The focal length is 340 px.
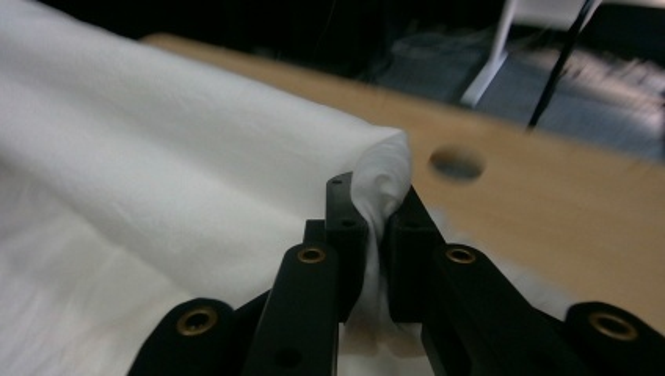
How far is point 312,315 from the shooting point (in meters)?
0.056

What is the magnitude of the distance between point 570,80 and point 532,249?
1.721 metres

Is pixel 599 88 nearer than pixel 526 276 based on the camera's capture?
No

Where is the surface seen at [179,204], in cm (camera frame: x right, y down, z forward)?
(-7.6, 0.8, 16.9)

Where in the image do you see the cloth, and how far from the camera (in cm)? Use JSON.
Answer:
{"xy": [195, 165], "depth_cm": 16.7}

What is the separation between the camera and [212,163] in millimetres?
163

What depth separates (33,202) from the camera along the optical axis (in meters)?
0.273

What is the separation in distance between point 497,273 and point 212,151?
135 millimetres

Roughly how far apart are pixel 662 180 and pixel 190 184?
374 mm

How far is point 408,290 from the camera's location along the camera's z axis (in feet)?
0.260

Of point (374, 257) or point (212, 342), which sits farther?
point (374, 257)

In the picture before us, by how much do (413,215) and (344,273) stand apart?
0.022 m

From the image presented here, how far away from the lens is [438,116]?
0.375 m

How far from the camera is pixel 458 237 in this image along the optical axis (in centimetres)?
25.9

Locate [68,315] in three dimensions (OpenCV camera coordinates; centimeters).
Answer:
(-16.9, 8.2, 21.6)

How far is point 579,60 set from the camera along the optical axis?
67.03 inches

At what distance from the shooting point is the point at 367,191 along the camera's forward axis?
89 millimetres
